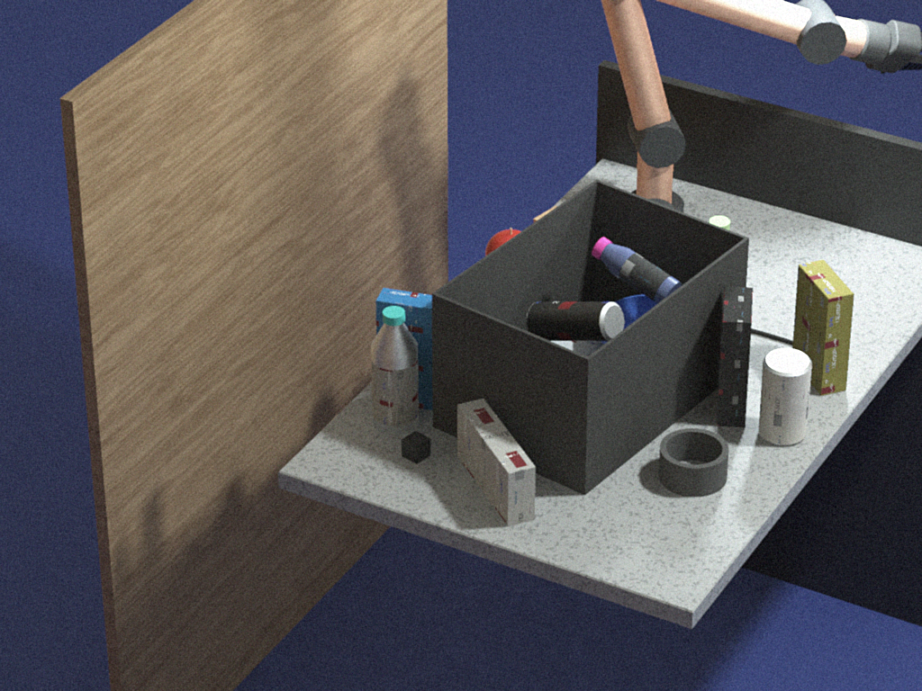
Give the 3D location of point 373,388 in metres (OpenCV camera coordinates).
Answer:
(-0.121, 0.059, 4.181)

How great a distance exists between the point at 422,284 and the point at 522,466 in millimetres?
1105

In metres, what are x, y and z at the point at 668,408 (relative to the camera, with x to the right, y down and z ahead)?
(0.286, 0.086, 4.193)

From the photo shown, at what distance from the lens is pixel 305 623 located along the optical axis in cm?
498.6

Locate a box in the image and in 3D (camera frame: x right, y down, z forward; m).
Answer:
(496, 462), at (0.047, 0.154, 4.012)

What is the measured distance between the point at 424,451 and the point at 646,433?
1.003ft

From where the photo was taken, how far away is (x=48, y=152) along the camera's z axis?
6264mm

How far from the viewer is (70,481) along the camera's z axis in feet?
17.434

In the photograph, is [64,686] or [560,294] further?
[64,686]

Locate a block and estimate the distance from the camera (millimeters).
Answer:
(416, 447), 4128 millimeters

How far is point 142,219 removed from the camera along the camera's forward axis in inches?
165.46

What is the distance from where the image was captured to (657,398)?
163.64 inches

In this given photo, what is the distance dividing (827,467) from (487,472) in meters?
1.020

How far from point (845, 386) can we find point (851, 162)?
459mm

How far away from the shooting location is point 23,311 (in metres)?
5.766

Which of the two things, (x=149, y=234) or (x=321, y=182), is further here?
(x=321, y=182)

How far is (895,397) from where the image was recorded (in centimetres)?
477.2

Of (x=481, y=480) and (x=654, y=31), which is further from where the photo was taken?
(x=654, y=31)

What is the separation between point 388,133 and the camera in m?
4.792
